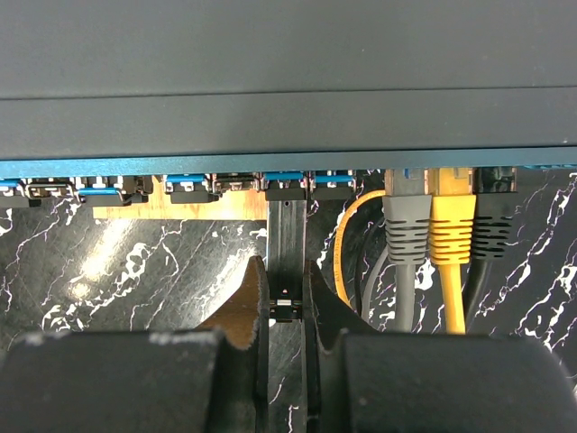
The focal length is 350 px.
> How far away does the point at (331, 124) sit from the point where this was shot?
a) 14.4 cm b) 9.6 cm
b
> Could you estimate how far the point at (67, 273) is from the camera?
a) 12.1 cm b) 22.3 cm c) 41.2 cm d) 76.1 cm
c
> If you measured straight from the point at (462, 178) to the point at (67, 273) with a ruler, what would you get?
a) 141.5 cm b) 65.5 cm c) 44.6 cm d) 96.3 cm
c
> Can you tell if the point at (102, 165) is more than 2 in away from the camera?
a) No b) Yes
b
